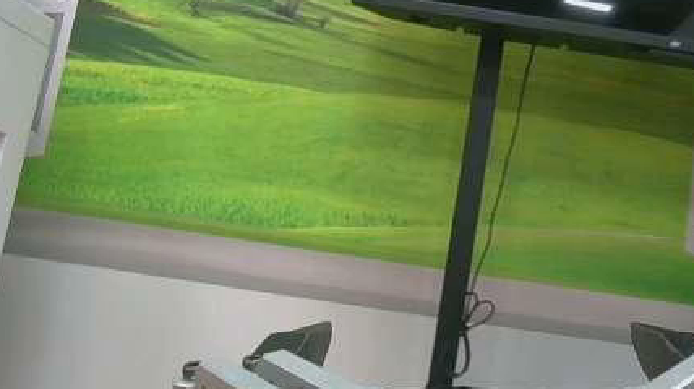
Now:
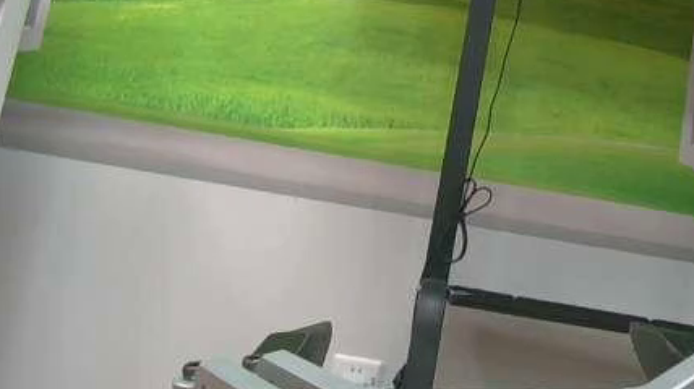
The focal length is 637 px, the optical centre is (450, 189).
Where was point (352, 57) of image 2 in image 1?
[353, 154]
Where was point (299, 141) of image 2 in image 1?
[302, 241]
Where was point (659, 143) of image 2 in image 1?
[664, 233]
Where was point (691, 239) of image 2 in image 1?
out of view
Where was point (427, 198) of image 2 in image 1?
[431, 296]
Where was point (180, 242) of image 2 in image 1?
[186, 345]
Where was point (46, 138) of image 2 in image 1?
[52, 244]
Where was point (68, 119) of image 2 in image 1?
[74, 224]
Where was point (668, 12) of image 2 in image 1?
[672, 97]
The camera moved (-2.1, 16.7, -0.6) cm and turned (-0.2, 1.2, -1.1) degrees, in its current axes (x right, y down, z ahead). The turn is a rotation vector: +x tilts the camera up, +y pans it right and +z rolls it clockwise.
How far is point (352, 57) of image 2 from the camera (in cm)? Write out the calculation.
Match in image 1: (353, 154)
Lens distortion: small
Corrected for the turn = (353, 154) rotated by (0.2, -1.2, 1.1) degrees = (340, 150)
Shift in y = 150 - 57 = 93 px
Pixels from centre = 150 - 189 = -39 px
Depth = (focal length * move down - pixels from centre * move ahead) / shift = (637 * 16.7 - (-39) * (-0.6)) / 93 = (10637.9 - 23.4) / 93 = 10614.5 / 93 = 114.1 cm
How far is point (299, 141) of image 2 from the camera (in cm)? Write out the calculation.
Match in image 1: (302, 241)
Lens distortion: small
Corrected for the turn = (302, 241) rotated by (0.2, -1.2, 1.1) degrees = (287, 236)
Shift in y = 236 - 141 = 95 px
Pixels from centre = 236 - 189 = 47 px
Depth = (focal length * move down - pixels from centre * move ahead) / shift = (637 * 16.7 - 47 * (-0.6)) / 95 = (10637.9 - (-28.2)) / 95 = 10666.1 / 95 = 112.3 cm
